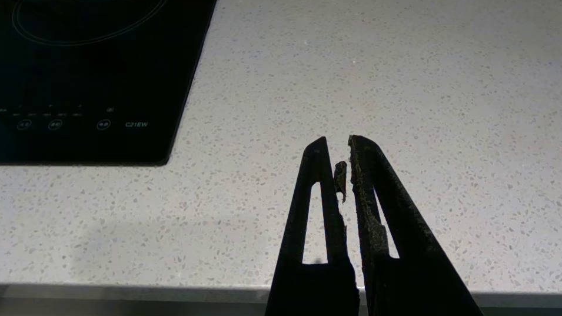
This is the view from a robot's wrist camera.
Tell me the distance from the viewpoint to the point at (466, 244). Round it.
Answer:
27 centimeters.
Tell me the distance from the viewpoint to the point at (505, 204). Round it.
Answer:
28 centimeters.
Tell me the distance from the viewpoint to the point at (133, 32). Round it.
Answer:
44 centimeters.
